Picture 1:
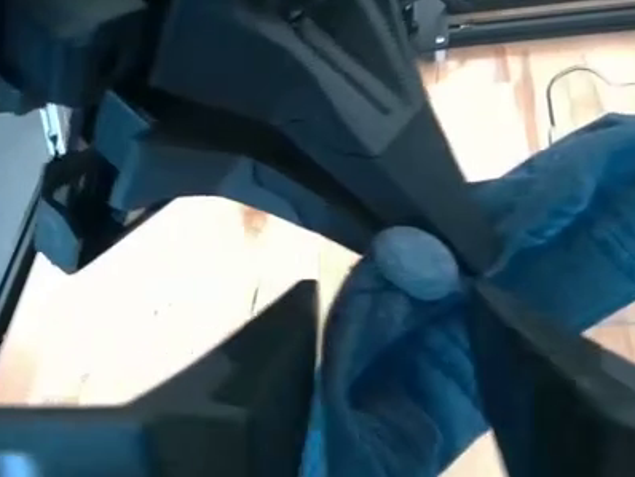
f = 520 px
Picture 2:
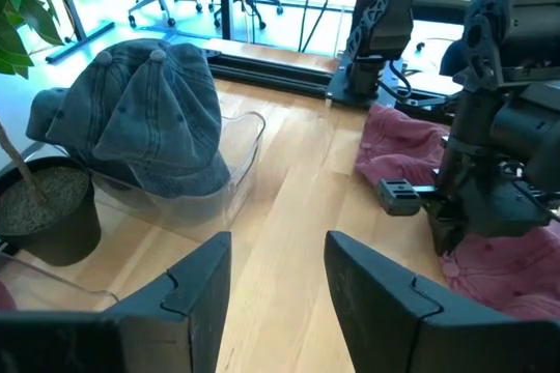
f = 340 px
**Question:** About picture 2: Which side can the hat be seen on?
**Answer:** Left.

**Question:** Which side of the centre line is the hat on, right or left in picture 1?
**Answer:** Right.

